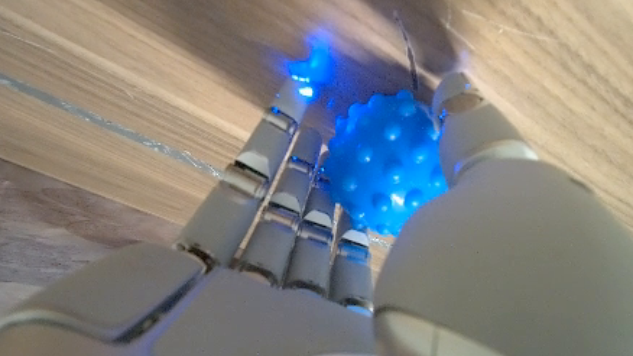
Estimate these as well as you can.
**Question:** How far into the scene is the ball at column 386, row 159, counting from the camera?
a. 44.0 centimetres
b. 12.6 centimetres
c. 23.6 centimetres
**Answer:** b.

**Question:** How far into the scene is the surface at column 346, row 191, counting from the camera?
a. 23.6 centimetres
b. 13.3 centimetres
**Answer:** b.

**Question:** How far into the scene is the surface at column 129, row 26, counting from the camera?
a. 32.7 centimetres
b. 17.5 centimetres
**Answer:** b.

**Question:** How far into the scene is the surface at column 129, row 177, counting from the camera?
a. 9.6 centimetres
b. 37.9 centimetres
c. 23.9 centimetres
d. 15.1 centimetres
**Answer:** b.

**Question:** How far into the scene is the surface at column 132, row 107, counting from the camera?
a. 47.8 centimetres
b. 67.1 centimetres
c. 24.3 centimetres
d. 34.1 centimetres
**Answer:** c.

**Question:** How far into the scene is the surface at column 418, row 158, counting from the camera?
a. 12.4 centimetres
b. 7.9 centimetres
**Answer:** a.

